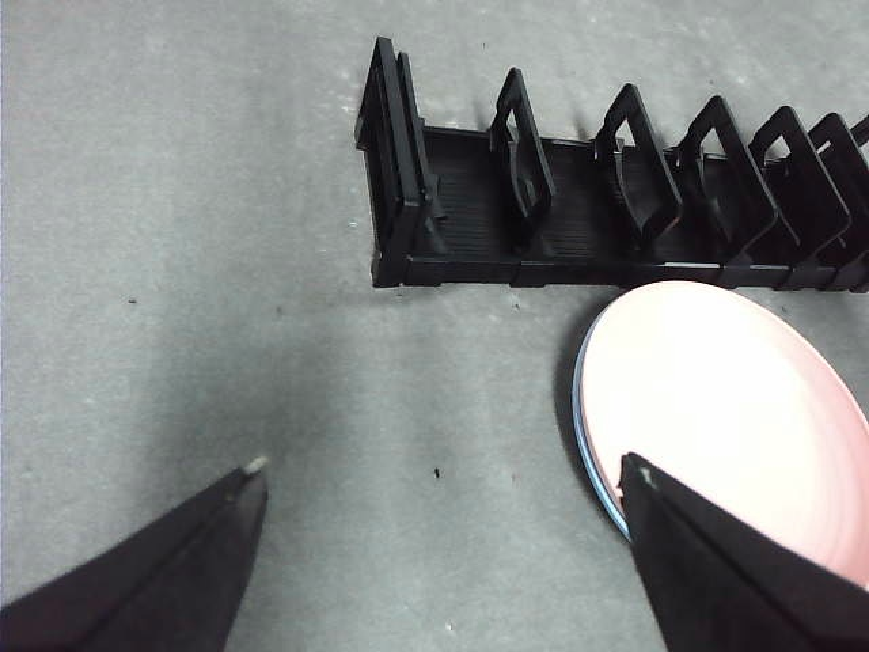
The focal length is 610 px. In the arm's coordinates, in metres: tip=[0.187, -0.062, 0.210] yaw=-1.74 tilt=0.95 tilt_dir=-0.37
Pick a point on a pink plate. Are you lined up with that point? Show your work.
Pink plate: at (733, 423)
Going straight down, the gripper lands at: (333, 614)
Error right in the picture ≈ 0.241 m
Error up in the picture ≈ 0.116 m
Picture right, in the arm's axes = (cos(yaw), sin(yaw)) = (cos(-1.74), sin(-1.74)) = (-0.168, -0.986)
Picture up, in the arm's axes = (-sin(yaw), cos(yaw)) = (0.986, -0.168)
Move = error right × picture right + error up × picture up = 0.241 × (-0.168, -0.986) + 0.116 × (0.986, -0.168) = (0.074, -0.257) m
New position = tip + move = (0.187, -0.062) + (0.074, -0.257) = (0.261, -0.319) m
Length of the move = √(0.074² + (-0.257)²) = 0.267 m
Lined up (within 0.02 m)? 0.267 ≥ 0.02, so no
